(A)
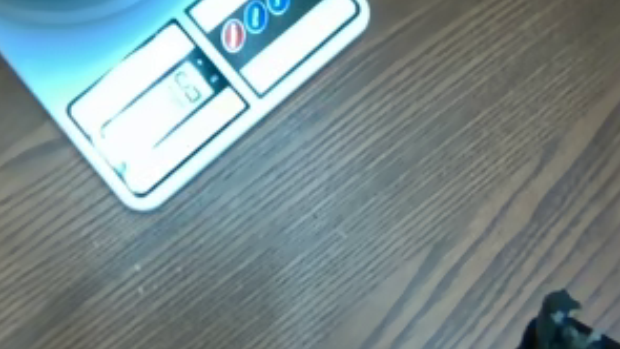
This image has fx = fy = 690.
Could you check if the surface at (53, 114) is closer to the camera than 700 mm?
yes
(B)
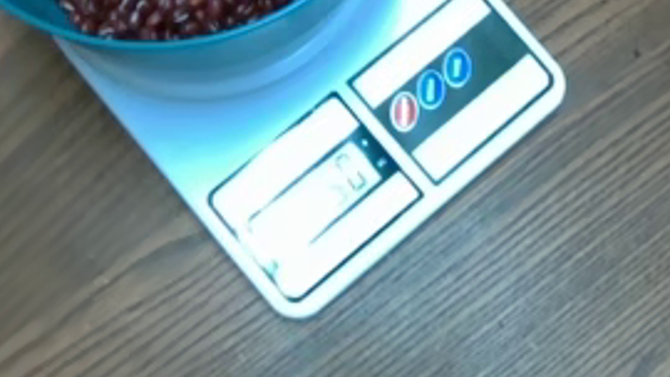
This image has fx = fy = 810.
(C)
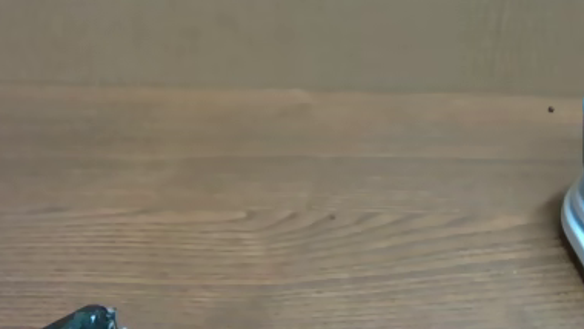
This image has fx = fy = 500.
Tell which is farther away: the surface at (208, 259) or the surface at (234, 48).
The surface at (234, 48) sits farther back.
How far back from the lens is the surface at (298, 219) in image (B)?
Somewhere near 323 mm.
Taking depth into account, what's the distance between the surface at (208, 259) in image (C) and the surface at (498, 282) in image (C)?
About 205 mm apart.
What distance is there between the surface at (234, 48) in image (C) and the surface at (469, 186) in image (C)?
Approximately 336 mm.
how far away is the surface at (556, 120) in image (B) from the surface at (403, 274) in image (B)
Roughly 94 mm in a straight line.
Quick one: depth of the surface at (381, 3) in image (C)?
Somewhere near 564 mm.
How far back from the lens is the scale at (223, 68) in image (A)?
That's 323 mm.
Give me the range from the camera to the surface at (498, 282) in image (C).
It's roughly 326 mm from the lens.
